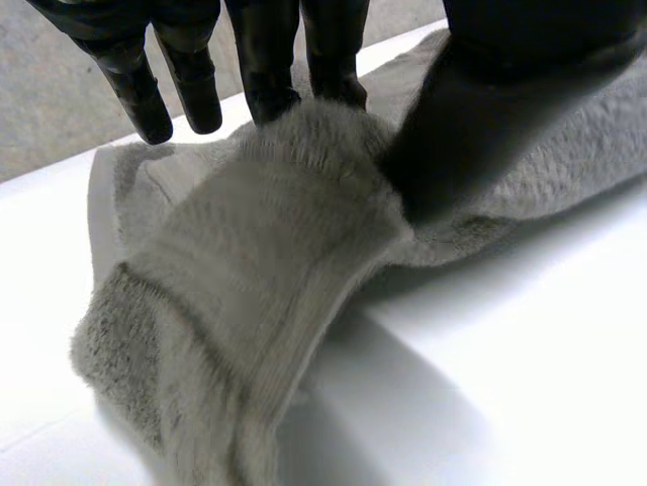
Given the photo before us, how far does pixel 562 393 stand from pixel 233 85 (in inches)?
25.76

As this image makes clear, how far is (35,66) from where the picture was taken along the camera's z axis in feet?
1.738

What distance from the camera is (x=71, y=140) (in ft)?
1.910

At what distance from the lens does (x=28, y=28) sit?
0.513 metres

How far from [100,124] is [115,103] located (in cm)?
3.8

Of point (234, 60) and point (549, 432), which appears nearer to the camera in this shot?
point (549, 432)

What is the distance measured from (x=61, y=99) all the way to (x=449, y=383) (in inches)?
24.86

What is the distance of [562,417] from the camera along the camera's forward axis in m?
0.167

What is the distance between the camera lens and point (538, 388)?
0.178 metres

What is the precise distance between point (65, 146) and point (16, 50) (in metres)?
0.128

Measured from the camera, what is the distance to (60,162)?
573 millimetres

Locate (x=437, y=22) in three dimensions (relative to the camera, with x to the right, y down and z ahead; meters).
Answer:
(0.235, -0.466, 0.822)

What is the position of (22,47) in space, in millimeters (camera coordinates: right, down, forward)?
(-395, -261, 516)

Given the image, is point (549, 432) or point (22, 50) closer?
point (549, 432)

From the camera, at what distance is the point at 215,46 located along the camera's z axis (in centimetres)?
63.4

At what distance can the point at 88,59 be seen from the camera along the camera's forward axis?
556 mm
